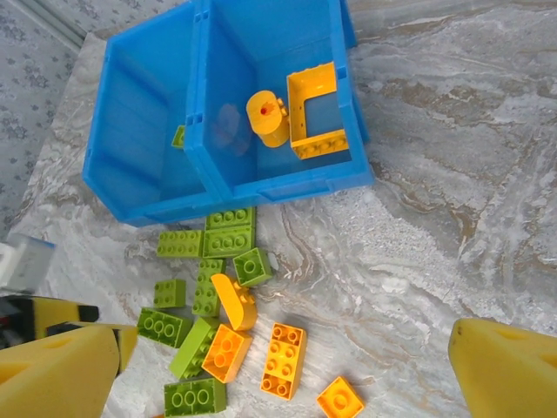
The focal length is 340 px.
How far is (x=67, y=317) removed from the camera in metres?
0.329

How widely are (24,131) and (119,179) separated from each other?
1.364ft

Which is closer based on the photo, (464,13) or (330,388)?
(330,388)

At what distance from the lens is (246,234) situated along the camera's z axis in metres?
0.389

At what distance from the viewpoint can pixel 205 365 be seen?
34.7 cm

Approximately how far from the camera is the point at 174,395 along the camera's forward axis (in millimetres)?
352

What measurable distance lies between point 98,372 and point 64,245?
20.92 inches

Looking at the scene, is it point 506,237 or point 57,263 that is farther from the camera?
point 57,263

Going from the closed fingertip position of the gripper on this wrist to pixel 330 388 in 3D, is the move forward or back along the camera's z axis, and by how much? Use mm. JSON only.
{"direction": "forward", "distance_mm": 212}

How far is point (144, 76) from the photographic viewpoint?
480mm

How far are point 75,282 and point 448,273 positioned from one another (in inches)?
19.39

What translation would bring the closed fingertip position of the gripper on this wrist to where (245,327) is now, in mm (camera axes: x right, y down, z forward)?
(-36, 87, 257)

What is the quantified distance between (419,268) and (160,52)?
0.415m

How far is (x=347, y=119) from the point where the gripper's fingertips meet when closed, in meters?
0.219

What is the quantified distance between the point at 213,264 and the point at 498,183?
11.91 inches

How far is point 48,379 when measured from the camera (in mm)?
68

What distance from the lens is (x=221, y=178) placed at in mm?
341

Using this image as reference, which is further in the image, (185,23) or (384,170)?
(185,23)

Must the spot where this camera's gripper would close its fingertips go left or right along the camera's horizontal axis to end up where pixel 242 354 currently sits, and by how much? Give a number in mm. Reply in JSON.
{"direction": "left", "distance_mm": 39}

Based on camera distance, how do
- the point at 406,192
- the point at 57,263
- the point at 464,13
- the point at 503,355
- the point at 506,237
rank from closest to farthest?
1. the point at 503,355
2. the point at 506,237
3. the point at 406,192
4. the point at 464,13
5. the point at 57,263

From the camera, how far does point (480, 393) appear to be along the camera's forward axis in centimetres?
8.2

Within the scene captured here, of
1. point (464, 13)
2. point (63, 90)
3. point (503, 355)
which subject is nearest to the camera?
point (503, 355)

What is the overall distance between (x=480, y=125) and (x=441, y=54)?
0.098m

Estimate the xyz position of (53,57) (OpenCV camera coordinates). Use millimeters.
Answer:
(-475, -318, 706)

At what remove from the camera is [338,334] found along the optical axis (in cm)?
32.6

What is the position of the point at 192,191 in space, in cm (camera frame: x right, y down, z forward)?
(-11.5, -2.4, 45.1)

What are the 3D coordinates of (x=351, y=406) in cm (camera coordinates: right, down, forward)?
(6.3, 17.2, 29.5)
